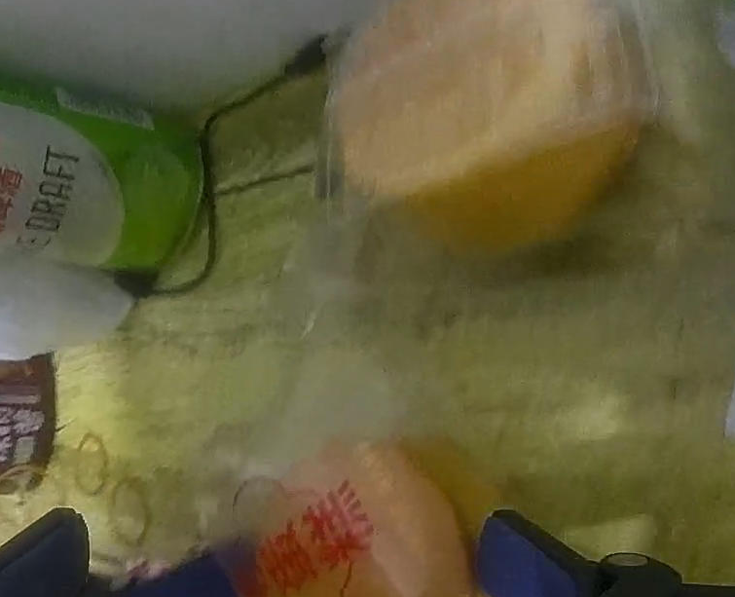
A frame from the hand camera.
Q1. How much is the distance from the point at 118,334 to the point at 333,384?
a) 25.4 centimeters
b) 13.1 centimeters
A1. b) 13.1 centimeters

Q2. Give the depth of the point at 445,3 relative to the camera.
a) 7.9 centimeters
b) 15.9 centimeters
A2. b) 15.9 centimeters

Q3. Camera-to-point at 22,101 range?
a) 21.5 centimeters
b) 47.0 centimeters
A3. a) 21.5 centimeters

